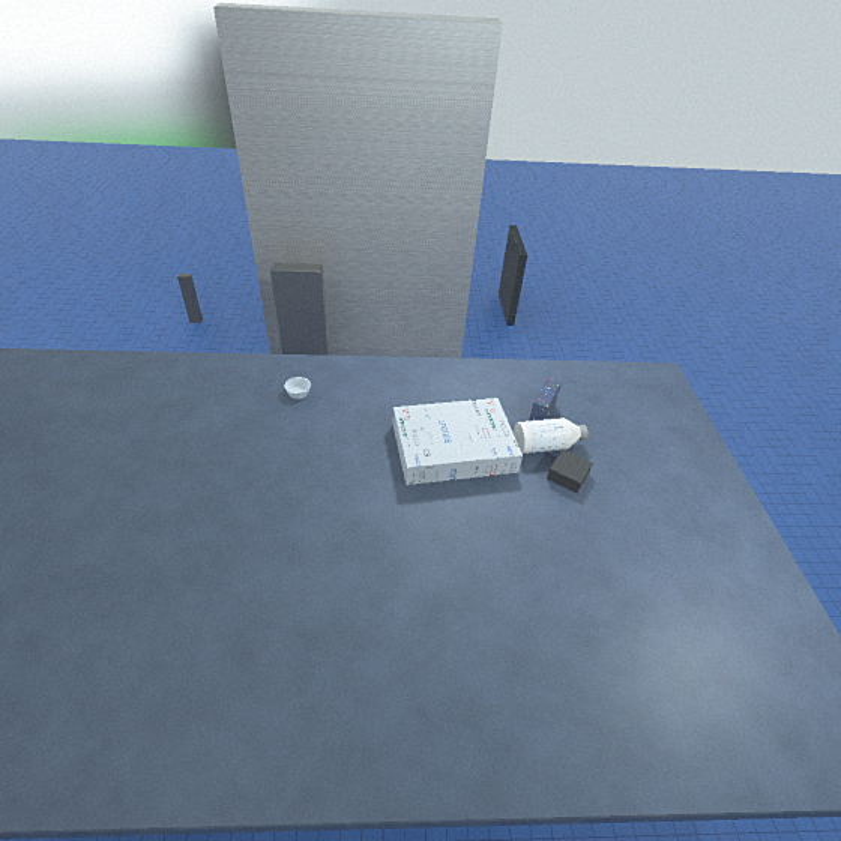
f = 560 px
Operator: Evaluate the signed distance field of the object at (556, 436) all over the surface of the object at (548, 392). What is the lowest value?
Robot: 1.3 cm
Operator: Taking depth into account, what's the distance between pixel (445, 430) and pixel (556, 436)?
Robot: 21.5 cm
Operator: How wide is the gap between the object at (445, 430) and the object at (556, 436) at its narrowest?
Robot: 1.6 cm
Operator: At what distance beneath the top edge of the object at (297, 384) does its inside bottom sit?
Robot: 1.9 cm
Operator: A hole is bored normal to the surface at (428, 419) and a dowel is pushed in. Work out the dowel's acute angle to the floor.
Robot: 90°
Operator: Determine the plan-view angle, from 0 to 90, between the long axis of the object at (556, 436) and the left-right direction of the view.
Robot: 10°
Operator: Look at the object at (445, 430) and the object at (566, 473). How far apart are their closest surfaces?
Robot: 5.5 cm
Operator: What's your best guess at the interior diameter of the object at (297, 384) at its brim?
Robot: 5.1 cm
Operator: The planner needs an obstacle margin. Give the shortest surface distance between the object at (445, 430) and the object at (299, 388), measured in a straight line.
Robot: 19.9 cm
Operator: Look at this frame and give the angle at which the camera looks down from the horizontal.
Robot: 43°
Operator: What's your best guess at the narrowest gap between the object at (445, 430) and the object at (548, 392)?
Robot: 6.1 cm
